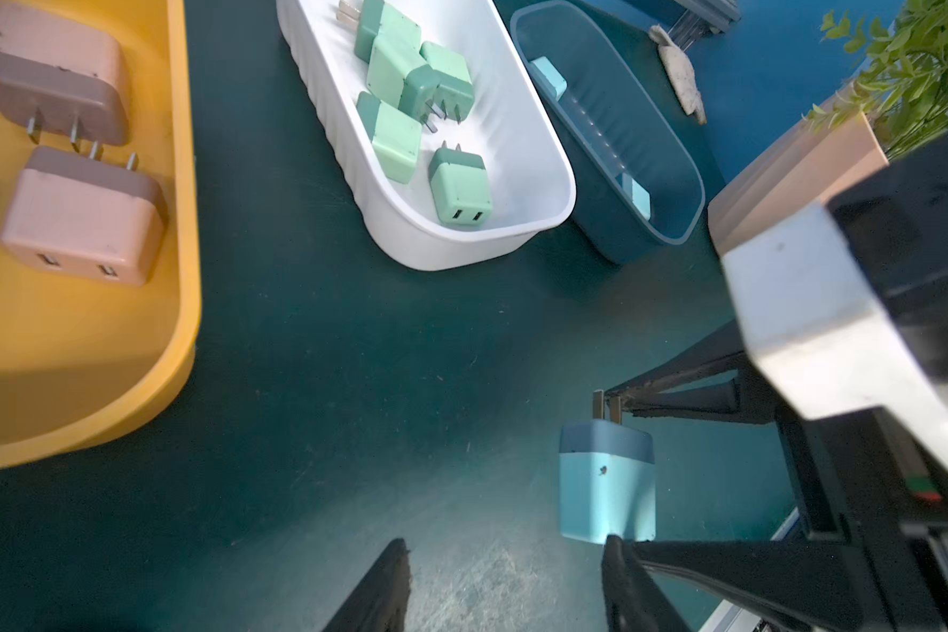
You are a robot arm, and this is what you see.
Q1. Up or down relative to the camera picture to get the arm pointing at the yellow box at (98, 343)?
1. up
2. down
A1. 1

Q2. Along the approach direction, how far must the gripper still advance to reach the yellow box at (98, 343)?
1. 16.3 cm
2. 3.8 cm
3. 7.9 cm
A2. 3

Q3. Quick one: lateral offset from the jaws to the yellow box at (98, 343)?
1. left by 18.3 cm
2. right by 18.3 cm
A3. 1

